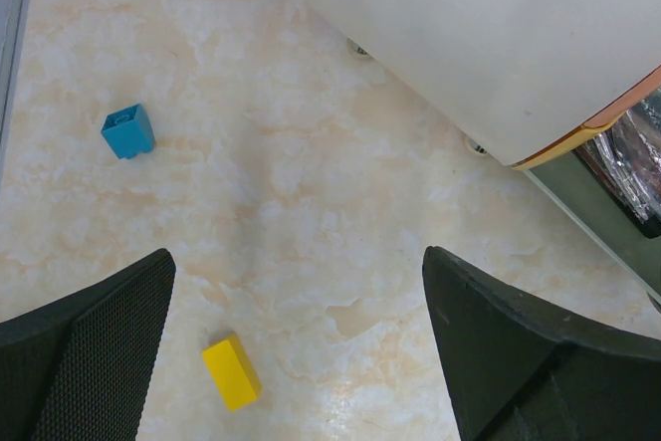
**Do we move right or left to line up with the yellow cube @ column 224, row 356? Tell me briefly.**
Should be left.

**Distance the end effector must still advance to draw even with the yellow cube @ column 224, row 356 (m)? Roughly is fine. Tell me briefly.**
0.04 meters in the pointing direction.

